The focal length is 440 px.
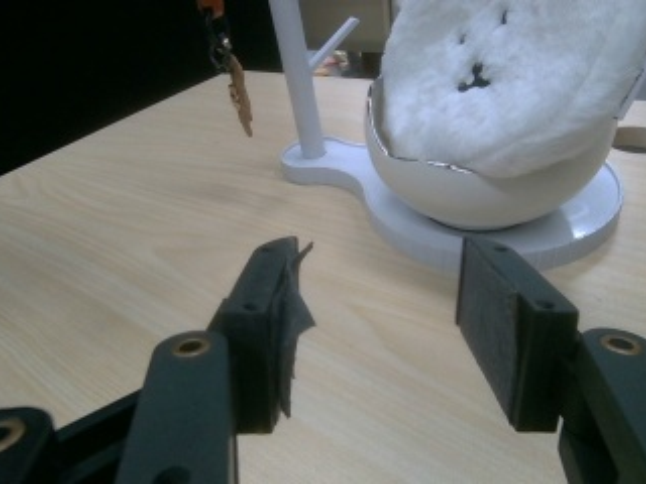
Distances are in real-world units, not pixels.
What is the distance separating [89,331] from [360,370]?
164mm

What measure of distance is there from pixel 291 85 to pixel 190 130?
201 mm

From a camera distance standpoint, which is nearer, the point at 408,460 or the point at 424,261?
the point at 408,460

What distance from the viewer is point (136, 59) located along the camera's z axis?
0.850 m

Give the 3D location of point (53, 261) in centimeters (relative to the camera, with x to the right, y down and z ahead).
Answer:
(-19.7, 1.4, 32.8)

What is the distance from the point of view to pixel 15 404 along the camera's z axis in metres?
0.228

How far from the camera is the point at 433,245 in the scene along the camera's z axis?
252mm

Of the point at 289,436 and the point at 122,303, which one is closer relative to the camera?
the point at 289,436

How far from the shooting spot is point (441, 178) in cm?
21.2

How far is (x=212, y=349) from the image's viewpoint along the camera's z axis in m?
0.068

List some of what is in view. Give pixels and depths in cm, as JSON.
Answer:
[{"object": "white bowl", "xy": [479, 196], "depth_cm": 20.9}]

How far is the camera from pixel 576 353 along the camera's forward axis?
0.069 meters

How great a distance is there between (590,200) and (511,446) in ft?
0.543

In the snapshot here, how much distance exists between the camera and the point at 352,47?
5.817ft

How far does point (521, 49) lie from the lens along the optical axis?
18.2cm

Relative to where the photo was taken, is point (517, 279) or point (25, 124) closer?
point (517, 279)

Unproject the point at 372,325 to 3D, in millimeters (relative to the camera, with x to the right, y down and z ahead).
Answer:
(26, 44, 231)
